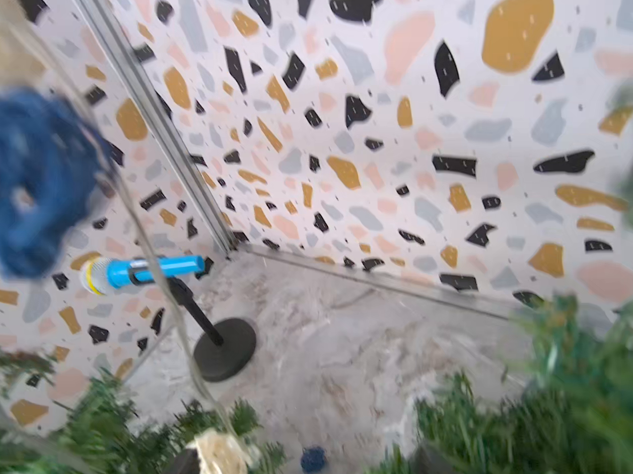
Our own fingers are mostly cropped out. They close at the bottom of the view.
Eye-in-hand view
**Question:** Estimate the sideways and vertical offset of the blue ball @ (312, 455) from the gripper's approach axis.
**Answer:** It's 0.4 centimetres right and 29.0 centimetres down.

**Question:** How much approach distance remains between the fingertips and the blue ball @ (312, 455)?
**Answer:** Around 21.9 centimetres to go.

